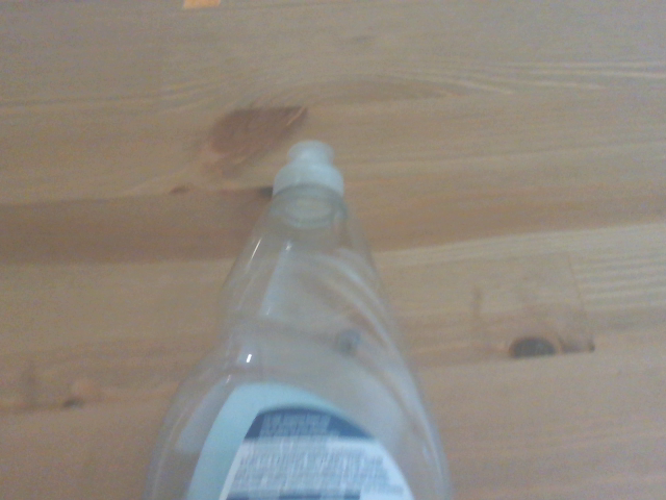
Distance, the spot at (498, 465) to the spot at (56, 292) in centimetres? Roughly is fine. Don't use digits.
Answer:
Nineteen centimetres
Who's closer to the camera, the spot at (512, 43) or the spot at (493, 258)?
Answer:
The spot at (493, 258)
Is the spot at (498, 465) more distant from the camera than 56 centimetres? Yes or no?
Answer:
No
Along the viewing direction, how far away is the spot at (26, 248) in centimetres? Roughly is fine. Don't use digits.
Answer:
Twenty-eight centimetres
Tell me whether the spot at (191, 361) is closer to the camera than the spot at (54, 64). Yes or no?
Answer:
Yes
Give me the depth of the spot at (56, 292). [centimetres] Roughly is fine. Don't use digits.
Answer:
Twenty-seven centimetres
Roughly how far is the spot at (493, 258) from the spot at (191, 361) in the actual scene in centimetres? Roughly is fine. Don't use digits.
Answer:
Fourteen centimetres
